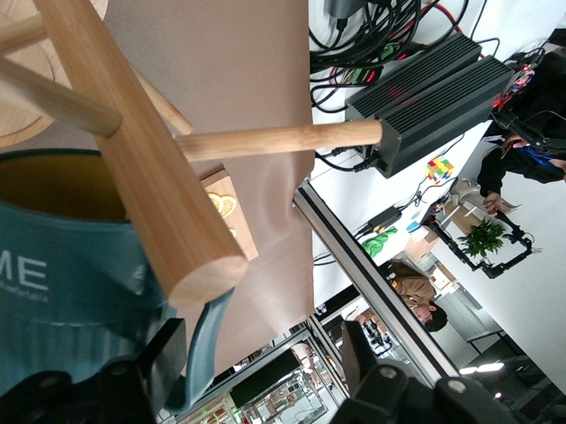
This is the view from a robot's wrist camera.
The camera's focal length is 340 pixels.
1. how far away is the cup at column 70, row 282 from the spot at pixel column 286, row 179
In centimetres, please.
52.7 centimeters
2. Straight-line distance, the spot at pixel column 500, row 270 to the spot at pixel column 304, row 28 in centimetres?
150.0 centimeters
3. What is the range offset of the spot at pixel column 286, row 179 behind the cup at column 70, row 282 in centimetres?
51.4 centimeters
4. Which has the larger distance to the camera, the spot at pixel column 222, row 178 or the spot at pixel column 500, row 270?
the spot at pixel column 500, row 270
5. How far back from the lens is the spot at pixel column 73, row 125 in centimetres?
9.8 centimeters
